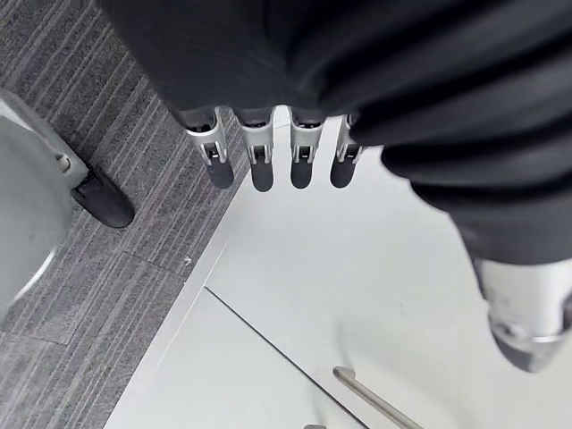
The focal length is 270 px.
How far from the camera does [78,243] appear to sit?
51.0 cm

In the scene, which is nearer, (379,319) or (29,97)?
(379,319)

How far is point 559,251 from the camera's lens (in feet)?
0.231

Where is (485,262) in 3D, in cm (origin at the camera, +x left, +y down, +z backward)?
(-5.9, 1.4, -8.3)

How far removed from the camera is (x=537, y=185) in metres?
0.059

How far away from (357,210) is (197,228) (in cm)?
41.3

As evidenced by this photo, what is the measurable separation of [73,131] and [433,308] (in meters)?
0.621

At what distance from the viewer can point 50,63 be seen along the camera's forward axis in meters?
0.445

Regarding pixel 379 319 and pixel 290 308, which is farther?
pixel 290 308

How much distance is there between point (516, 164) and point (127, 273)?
2.161ft

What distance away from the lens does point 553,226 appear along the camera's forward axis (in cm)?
6.4

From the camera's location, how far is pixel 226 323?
451mm

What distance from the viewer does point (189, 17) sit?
0.059 m

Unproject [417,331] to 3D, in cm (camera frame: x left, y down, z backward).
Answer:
(-11.6, 10.5, -25.1)

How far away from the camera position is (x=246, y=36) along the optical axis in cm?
6.1

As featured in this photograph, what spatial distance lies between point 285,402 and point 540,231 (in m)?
0.324

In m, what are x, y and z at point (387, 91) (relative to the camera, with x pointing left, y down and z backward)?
(-0.021, -0.029, -0.061)

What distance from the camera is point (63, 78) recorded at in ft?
1.505

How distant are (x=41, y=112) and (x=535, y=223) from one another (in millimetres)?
647

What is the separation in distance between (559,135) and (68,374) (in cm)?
76.7

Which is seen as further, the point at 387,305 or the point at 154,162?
the point at 154,162

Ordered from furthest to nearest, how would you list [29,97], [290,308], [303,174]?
[29,97] > [290,308] > [303,174]

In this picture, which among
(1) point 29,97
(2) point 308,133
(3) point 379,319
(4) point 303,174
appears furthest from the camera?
(1) point 29,97
